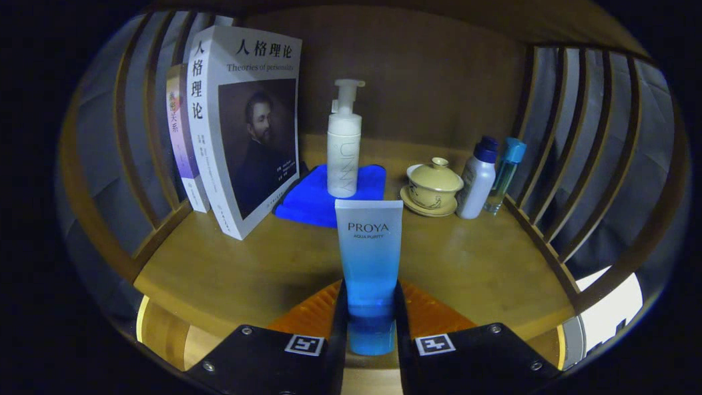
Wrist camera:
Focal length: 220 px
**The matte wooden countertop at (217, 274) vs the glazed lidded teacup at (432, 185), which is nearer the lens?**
the matte wooden countertop

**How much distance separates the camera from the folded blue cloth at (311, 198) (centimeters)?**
approximately 28.4cm

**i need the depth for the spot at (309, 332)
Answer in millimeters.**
approximately 77mm

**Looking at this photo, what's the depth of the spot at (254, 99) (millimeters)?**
approximately 194mm

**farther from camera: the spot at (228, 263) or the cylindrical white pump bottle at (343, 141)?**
the cylindrical white pump bottle at (343, 141)

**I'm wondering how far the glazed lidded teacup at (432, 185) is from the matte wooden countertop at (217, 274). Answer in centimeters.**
approximately 28.0cm

